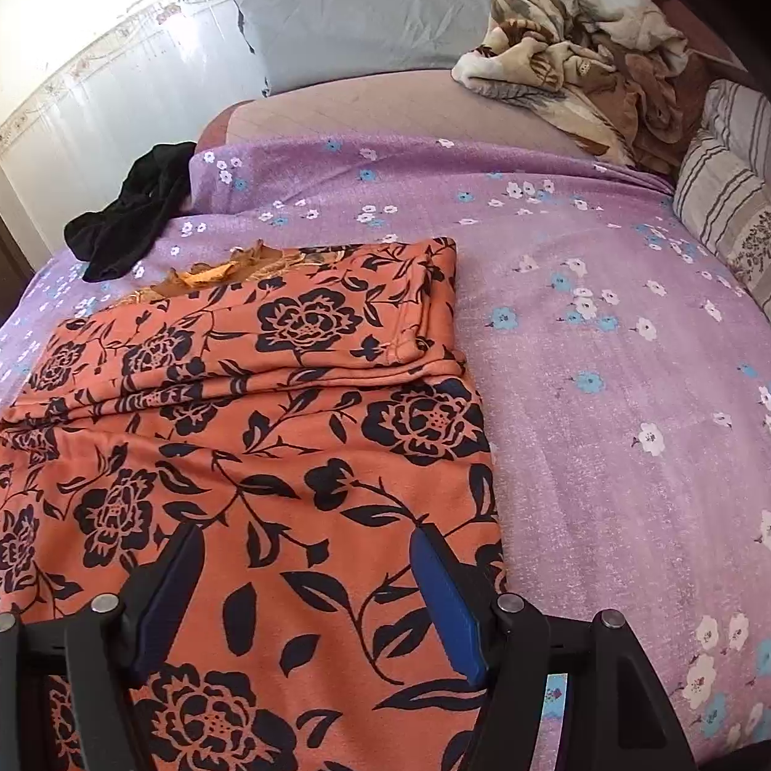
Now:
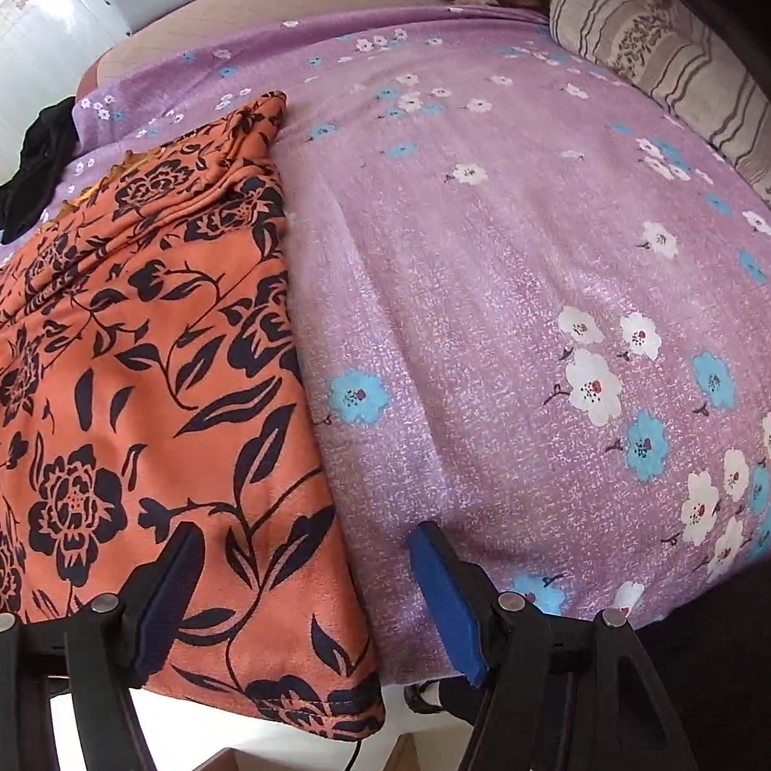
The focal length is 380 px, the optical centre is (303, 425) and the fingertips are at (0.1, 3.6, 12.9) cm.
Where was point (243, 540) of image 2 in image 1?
out of view
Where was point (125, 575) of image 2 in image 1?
out of view
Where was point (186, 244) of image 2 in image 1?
[378, 449]
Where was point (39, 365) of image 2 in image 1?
[152, 521]
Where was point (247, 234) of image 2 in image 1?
[461, 473]
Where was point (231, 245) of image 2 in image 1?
[440, 480]
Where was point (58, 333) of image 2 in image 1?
[184, 492]
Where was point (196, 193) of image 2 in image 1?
[377, 365]
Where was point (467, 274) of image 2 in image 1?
[649, 579]
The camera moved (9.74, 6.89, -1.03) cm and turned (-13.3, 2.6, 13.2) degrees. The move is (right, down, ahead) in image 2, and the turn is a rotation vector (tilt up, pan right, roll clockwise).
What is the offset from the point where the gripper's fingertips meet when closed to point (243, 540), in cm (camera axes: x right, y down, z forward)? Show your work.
In image 1: out of view, so can't triangulate
Depth by eye: about 12.5 cm
Right of the camera: about -2.1 cm
Down from the camera: about 4.0 cm
Offset = (right, down, depth) - fingertips = (-2.1, 4.0, 12.5) - (0.1, 3.6, 12.9) = (-2.2, 0.4, -0.4) cm
Between the fingers? maybe
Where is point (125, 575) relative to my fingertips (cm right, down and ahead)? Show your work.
In image 1: out of view, so can't triangulate
Depth by eye: about 13.9 cm
Right of the camera: about -7.5 cm
Down from the camera: about 6.3 cm
Offset = (right, down, depth) - fingertips = (-7.5, 6.3, 13.9) - (0.1, 3.6, 12.9) = (-7.6, 2.7, 1.0) cm
Between the fingers? no
